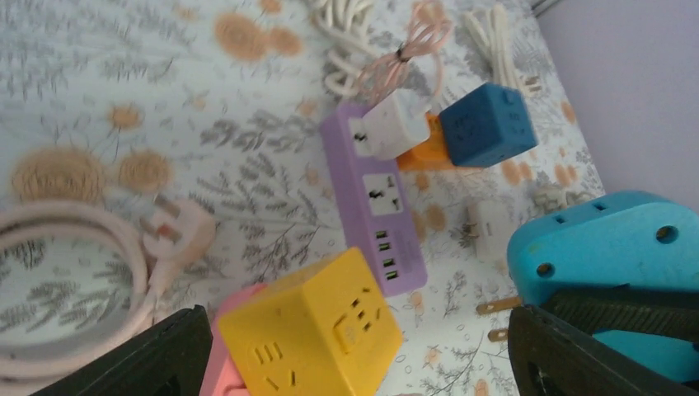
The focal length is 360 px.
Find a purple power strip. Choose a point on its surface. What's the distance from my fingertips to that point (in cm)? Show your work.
Where the fingertips would meet: pixel (357, 326), depth ~ 9.5 cm
Purple power strip: pixel (370, 195), depth ~ 28.0 cm
Ahead = object depth - fingertip depth = 28.0 - 9.5 = 18.5 cm
Right of the fingertips ~ 1.3 cm
Down from the fingertips ~ -3.5 cm
Straight-line distance = sqrt(ahead**2 + right**2 + down**2) = sqrt(18.5**2 + 1.3**2 + (-3.5)**2) = 18.9 cm
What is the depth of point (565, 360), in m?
0.07
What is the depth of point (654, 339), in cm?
10.8
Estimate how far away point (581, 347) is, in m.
0.07
